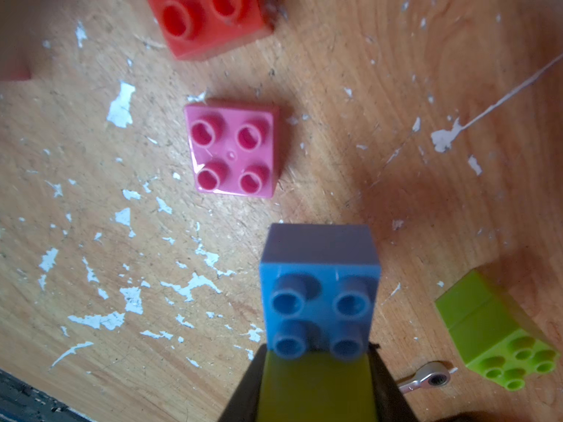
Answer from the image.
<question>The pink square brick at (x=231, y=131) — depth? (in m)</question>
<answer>0.091 meters</answer>
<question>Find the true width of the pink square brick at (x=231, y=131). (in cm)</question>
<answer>3.2 centimeters</answer>
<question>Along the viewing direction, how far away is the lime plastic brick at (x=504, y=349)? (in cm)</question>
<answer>11.5 centimeters</answer>
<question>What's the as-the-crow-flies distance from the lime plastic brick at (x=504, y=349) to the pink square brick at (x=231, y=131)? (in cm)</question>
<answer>14.9 centimeters</answer>
